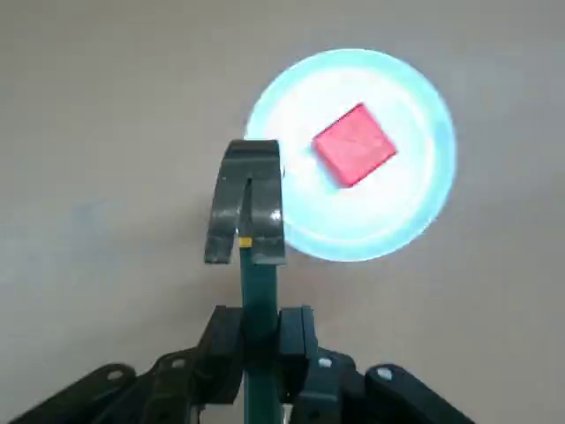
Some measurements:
Looking at the picture, what's the actual width of the small red wooden cube? Give it in centimetres. Roughly is fine. 5
I'm wondering how far the small red wooden cube at [355, 146] is from the dark-green-handled metal hammer at [260, 296]. Give it in centimetres. Roughly is fine. 18
